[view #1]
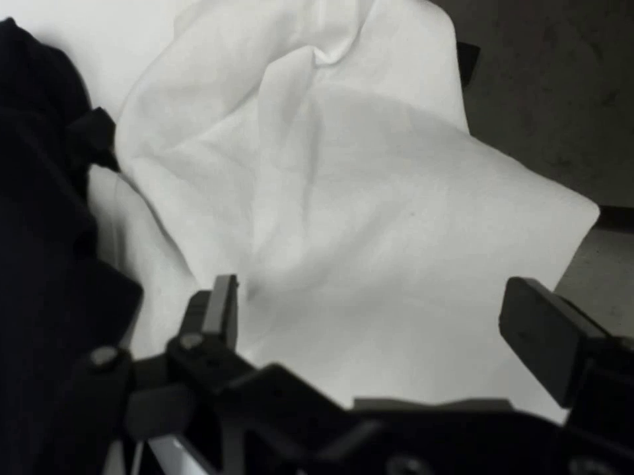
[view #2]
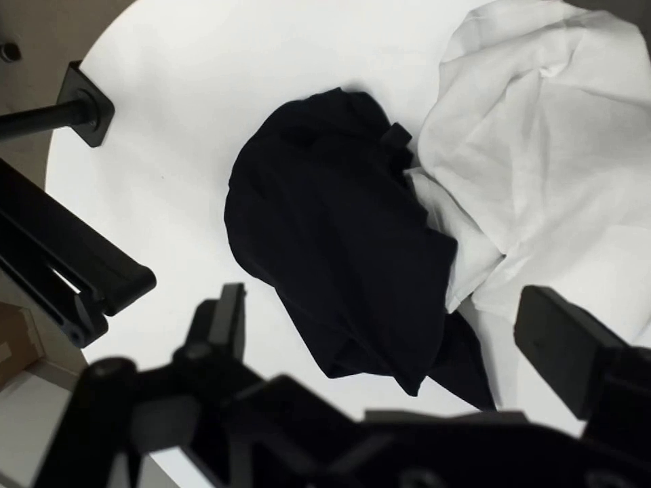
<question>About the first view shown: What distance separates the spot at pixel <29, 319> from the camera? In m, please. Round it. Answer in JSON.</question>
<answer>{"value_m": 0.19}</answer>
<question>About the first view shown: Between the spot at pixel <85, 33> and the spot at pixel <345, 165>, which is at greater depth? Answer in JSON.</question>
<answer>{"value": "spot at pixel <85, 33>"}</answer>
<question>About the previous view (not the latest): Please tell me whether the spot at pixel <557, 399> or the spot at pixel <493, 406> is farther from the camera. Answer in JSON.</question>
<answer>{"value": "spot at pixel <557, 399>"}</answer>
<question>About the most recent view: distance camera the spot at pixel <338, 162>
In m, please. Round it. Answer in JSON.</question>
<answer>{"value_m": 0.43}</answer>
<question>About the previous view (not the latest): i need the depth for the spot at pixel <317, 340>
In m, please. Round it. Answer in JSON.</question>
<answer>{"value_m": 0.21}</answer>
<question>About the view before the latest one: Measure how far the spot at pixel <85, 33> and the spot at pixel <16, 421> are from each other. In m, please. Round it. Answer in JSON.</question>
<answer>{"value_m": 0.21}</answer>
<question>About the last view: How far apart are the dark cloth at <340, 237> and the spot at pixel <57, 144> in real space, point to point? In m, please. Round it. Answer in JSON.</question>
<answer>{"value_m": 0.49}</answer>
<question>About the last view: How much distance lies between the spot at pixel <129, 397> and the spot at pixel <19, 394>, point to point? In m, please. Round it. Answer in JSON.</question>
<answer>{"value_m": 3.11}</answer>
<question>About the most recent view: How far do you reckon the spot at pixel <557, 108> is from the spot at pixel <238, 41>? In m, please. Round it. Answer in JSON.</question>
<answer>{"value_m": 0.32}</answer>
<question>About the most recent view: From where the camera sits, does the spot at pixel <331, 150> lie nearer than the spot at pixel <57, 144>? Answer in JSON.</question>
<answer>{"value": true}</answer>
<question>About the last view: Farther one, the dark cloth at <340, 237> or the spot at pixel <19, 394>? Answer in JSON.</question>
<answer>{"value": "spot at pixel <19, 394>"}</answer>
